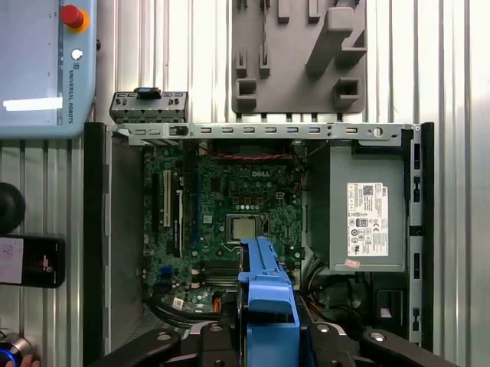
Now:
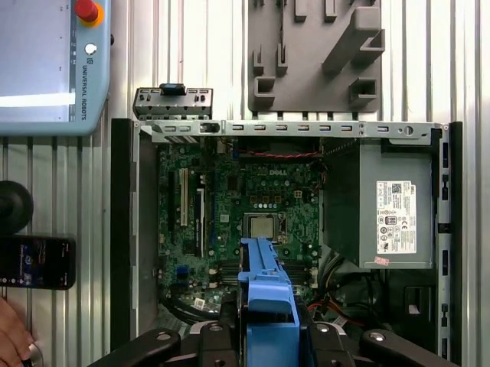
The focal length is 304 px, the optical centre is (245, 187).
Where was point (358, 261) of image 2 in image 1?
[329, 264]
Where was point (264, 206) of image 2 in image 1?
[246, 207]
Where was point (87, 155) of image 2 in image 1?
[76, 158]
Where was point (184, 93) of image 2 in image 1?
[159, 97]
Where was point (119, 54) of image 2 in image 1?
[107, 58]
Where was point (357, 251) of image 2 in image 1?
[328, 254]
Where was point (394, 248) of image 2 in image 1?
[365, 250]
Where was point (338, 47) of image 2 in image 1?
[317, 48]
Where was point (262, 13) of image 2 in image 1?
[246, 15]
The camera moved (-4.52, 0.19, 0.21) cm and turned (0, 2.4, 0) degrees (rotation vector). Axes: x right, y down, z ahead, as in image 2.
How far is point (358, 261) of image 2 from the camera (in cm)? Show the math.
In image 1: (329, 264)
Lens distortion: small
Corrected for the turn = (329, 264) rotated by (0, -2.4, 0) degrees = (315, 263)
Disparity in x = 315 − 358 = -43 px
Pixels from centre = 315 − 245 = 70 px
Depth = (focal length × move right − pixels from centre × move ahead) ÷ disparity = (304 × (-4.52) − 70 × 0.21) ÷ (-43) = (-1374.08 − 14.7) ÷ (-43) = -1388.78 ÷ (-43) = 32.3 cm
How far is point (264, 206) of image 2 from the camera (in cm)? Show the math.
In image 1: (246, 207)
Lens distortion: small
Corrected for the turn = (246, 207) rotated by (0, -2.4, 0) degrees = (233, 207)
Disparity in x = 233 − 264 = -31 px
Pixels from centre = 233 − 245 = -12 px
Depth = (focal length × move right − pixels from centre × move ahead) ÷ disparity = (304 × (-4.52) − (-12) × 0.21) ÷ (-31) = (-1374.08 − (-2.52)) ÷ (-31) = -1371.56 ÷ (-31) = 44.2 cm
